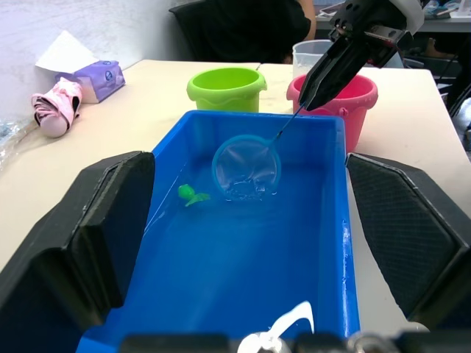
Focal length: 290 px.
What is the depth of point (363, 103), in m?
0.282
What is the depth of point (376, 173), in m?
0.080
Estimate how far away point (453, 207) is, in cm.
6.2
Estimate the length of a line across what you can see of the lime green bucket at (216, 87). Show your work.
Actual span ≈ 10.4 cm
Edges: (187, 86), (260, 90)
Span in pixels = √((260 − 187)² + (90 − 86)²) = 73 px
